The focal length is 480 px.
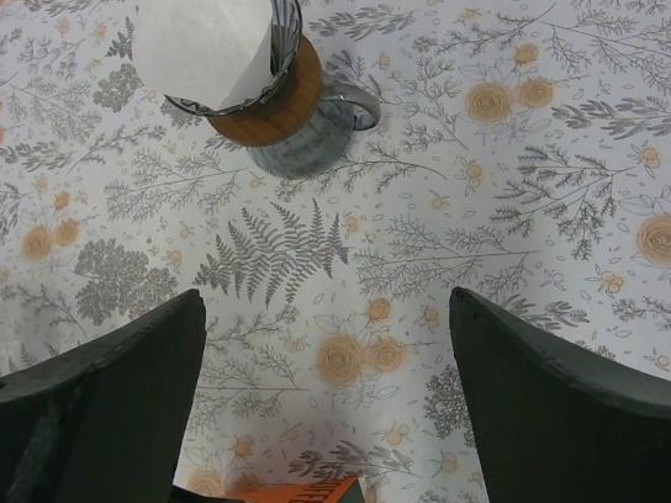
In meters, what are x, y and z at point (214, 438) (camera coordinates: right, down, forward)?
(-0.112, 0.171, 0.444)

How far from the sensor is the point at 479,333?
0.395 ft

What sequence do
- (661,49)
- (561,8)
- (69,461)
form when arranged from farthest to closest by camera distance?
1. (561,8)
2. (661,49)
3. (69,461)

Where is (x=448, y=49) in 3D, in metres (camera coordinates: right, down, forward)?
(0.106, -0.190, 0.450)

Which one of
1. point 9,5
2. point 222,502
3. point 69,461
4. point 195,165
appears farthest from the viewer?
point 9,5

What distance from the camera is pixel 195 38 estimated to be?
0.950ft

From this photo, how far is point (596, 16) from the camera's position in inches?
16.56

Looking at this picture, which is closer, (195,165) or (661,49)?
(661,49)

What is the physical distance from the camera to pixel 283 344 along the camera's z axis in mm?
442

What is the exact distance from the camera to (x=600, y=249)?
390 mm

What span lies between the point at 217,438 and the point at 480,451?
1.222ft

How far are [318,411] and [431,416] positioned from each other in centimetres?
9.6

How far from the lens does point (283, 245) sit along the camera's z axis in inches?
18.04

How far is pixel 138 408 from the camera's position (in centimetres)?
9.8

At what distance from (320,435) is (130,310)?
229 millimetres

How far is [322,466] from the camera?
1.365 ft

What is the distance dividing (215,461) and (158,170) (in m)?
0.295

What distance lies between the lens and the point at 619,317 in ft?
1.242

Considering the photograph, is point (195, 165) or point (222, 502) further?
point (195, 165)

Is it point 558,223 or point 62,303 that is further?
point 62,303

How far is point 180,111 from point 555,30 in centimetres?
37.8

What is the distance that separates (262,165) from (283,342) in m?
0.165

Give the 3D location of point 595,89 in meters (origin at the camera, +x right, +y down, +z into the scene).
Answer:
(0.223, -0.140, 0.411)
